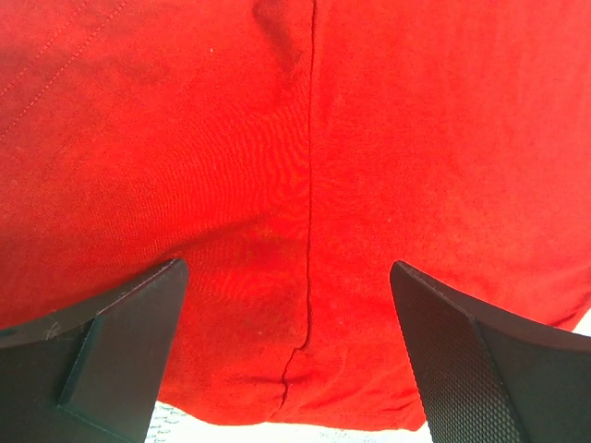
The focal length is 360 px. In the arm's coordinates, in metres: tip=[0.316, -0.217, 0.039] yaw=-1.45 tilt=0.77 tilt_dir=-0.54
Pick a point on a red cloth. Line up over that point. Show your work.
Red cloth: pixel (292, 147)
Where the gripper would land: (261, 252)
Error right in the picture ≈ 0.015 m
Error up in the picture ≈ 0.047 m
Picture right, in the arm's axes = (cos(yaw), sin(yaw)) = (cos(-1.45), sin(-1.45)) = (0.121, -0.993)
Picture up, in the arm's axes = (-sin(yaw), cos(yaw)) = (0.993, 0.121)
Move = error right × picture right + error up × picture up = 0.015 × (0.121, -0.993) + 0.047 × (0.993, 0.121) = (0.048, -0.009) m
New position = tip + move = (0.316, -0.217) + (0.048, -0.009) = (0.364, -0.226) m
Distance to move = √(0.048² + (-0.009)²) = 0.049 m
Already lined up (within 0.02 m)? 0.049 ≥ 0.02, so no
